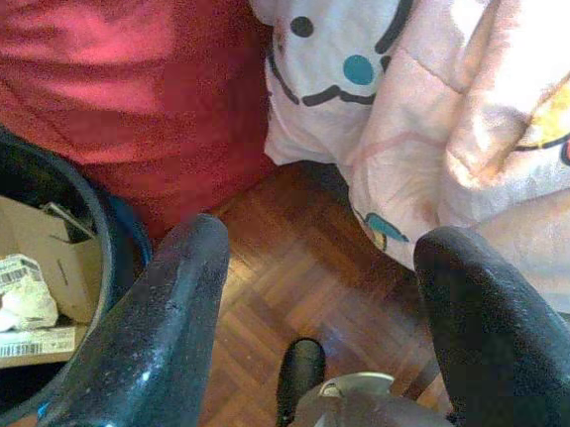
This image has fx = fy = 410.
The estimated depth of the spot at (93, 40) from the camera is 11.5 inches.
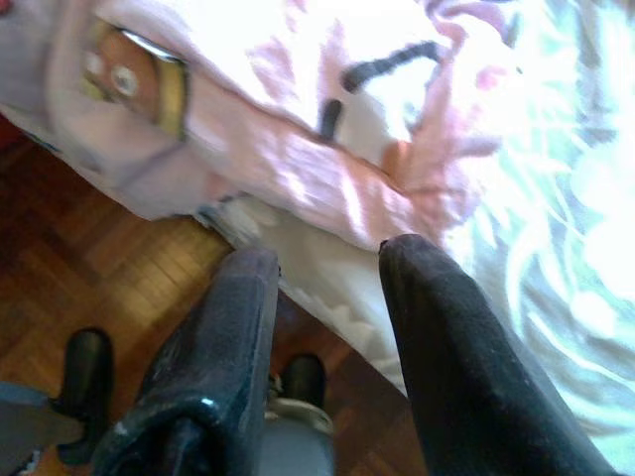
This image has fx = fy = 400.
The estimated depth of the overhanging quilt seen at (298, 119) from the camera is 7.8 inches.
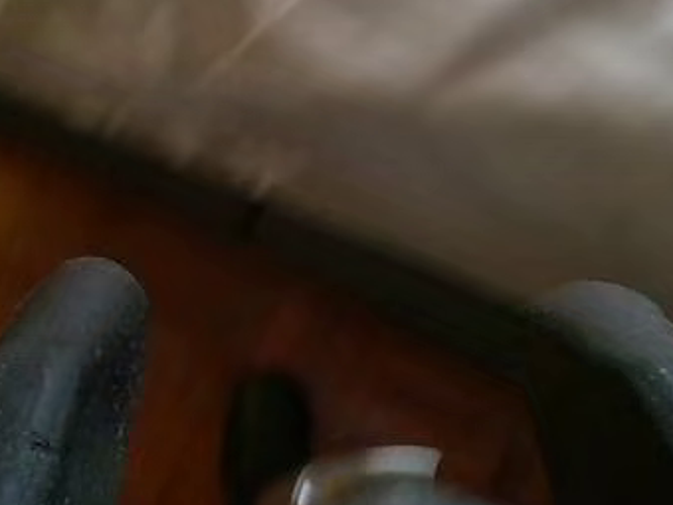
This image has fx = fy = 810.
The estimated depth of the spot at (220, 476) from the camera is 26.8 inches.
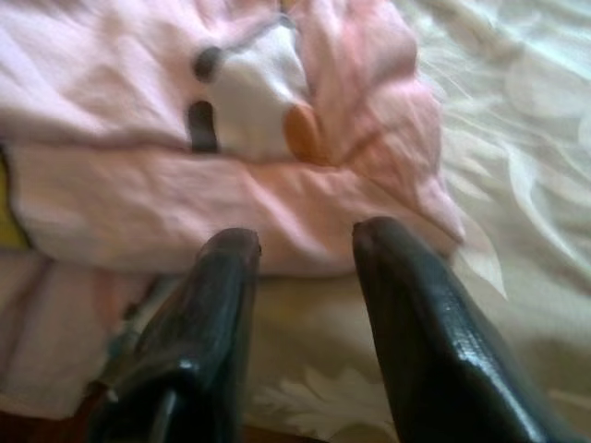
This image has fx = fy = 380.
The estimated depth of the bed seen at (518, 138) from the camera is 7.5 inches.
